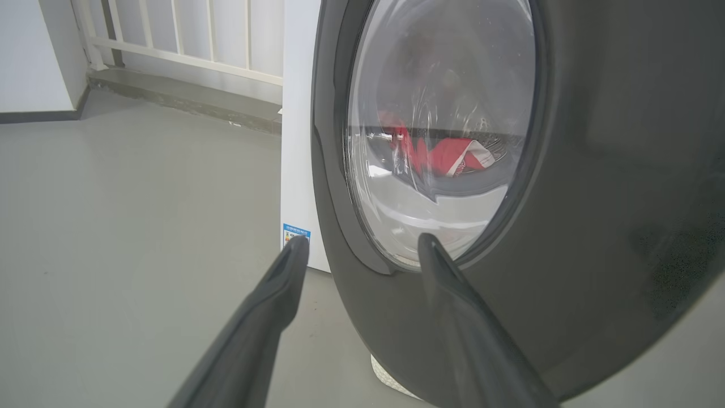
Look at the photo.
Prompt: Which of the spot at [357, 349] and the spot at [319, 268] is at the front, depth-wise?
Response: Out of the spot at [357, 349] and the spot at [319, 268], closest to the camera is the spot at [357, 349].

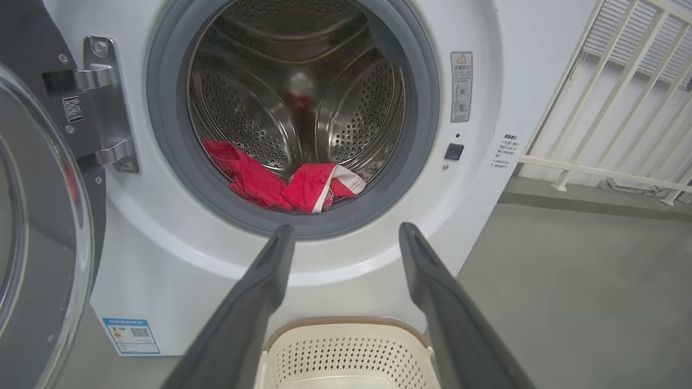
Prompt: Which of the spot at [204, 315] and the spot at [93, 156] is at the front, depth-wise?
Response: Out of the spot at [204, 315] and the spot at [93, 156], closest to the camera is the spot at [93, 156].

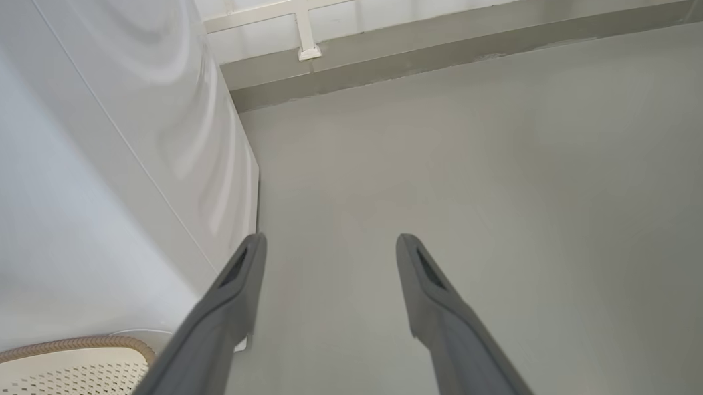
Prompt: Which of the basket at [47, 383] and the white railing at [301, 10] is at the front, depth-wise?
Response: Out of the basket at [47, 383] and the white railing at [301, 10], closest to the camera is the basket.

